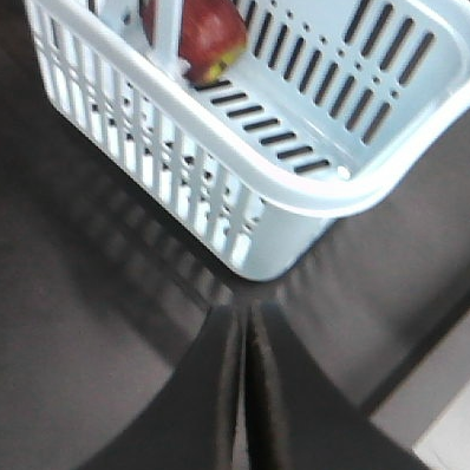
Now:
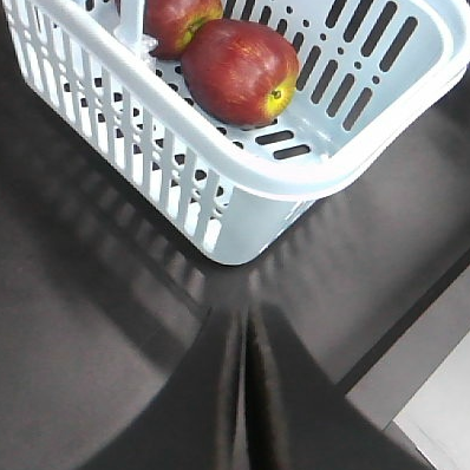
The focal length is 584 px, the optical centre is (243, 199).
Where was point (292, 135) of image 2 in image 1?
[311, 150]
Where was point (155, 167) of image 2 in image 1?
[183, 184]
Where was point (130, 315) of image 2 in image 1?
[159, 330]
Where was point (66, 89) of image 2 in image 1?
[94, 110]
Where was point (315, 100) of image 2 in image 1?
[334, 116]
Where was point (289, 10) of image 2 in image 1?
[307, 28]
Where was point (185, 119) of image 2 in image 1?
[216, 138]
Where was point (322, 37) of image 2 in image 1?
[341, 53]
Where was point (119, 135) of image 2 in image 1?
[148, 153]
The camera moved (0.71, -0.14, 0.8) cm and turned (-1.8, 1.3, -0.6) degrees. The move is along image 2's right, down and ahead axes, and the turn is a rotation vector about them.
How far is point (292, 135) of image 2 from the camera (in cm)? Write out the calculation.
In image 1: (311, 150)
Lens distortion: small
Without the rotation = (311, 150) rotated by (1.8, -1.3, 0.6) degrees = (298, 132)
Shift in x = 298 - 292 = 6 px, too small to triangulate
Estimated depth ~ 45.4 cm
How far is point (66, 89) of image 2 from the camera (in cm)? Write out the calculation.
In image 1: (94, 110)
Lens distortion: small
Without the rotation = (94, 110) rotated by (1.8, -1.3, 0.6) degrees = (80, 89)
Shift in x = 80 - 66 = 14 px
Pixels from centre = 80 - 243 = -163 px
Depth = (focal length * move right - pixels from centre * move ahead) / shift = (584 * 0.71 - (-163) * 0.8) / 14 = (414.64 - (-130.4)) / 14 = 545.04 / 14 = 38.9 cm
